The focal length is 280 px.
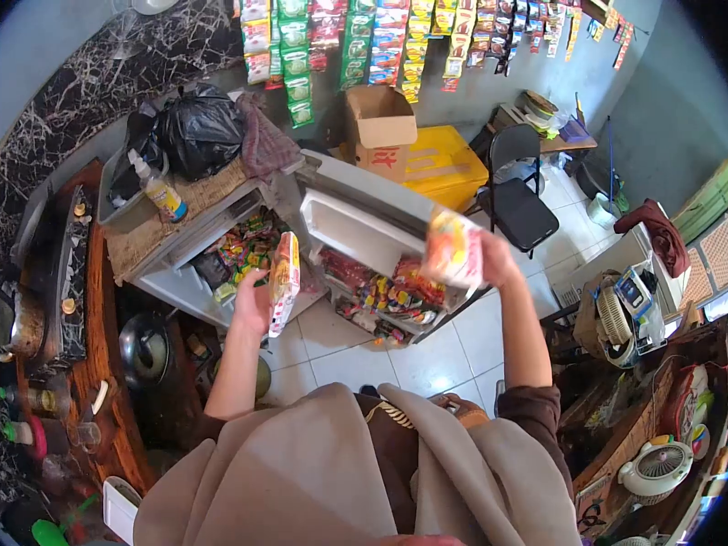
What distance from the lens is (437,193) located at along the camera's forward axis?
1.372 meters

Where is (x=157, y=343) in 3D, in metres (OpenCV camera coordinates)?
(-0.811, 0.277, 0.858)

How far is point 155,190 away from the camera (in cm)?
41.3

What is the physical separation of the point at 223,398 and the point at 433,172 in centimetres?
133.2

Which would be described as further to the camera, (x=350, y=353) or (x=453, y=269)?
(x=350, y=353)

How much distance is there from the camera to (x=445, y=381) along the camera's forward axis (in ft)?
4.686

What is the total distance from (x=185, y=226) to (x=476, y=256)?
1.888ft

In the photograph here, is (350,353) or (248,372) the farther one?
(350,353)

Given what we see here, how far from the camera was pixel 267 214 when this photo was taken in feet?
3.627

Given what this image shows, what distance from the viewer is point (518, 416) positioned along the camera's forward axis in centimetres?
31.8

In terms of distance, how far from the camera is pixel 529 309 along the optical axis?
378 millimetres

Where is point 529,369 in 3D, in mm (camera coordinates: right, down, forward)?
(256, 143, 354)

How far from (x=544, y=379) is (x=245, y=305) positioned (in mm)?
478

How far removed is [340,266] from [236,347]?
17.53 inches

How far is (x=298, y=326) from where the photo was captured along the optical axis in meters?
1.494

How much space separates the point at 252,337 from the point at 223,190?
0.342m

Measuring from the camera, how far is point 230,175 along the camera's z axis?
21.62 inches

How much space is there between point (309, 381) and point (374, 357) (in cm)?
37.7

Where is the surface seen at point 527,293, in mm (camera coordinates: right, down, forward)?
(257, 29, 386)

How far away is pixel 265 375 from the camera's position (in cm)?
125.1
